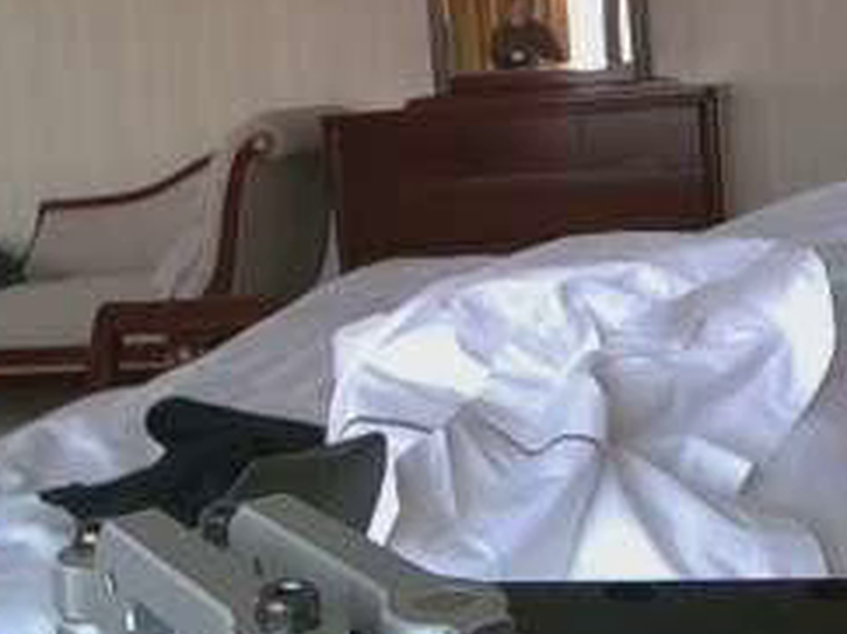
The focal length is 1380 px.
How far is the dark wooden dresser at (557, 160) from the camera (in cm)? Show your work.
Physical size ≈ 114.2 cm
Opposite edges: (334, 185), (720, 142)
Size in the image = √((720 − 334)² + (185 − 142)²) = 388 px
Distance = focal length × physical size / size in the image = 1380 × 114.2 / 388 = 406.2 cm
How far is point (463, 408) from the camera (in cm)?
80.5
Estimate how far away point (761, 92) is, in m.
4.347
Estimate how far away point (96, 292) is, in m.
4.143
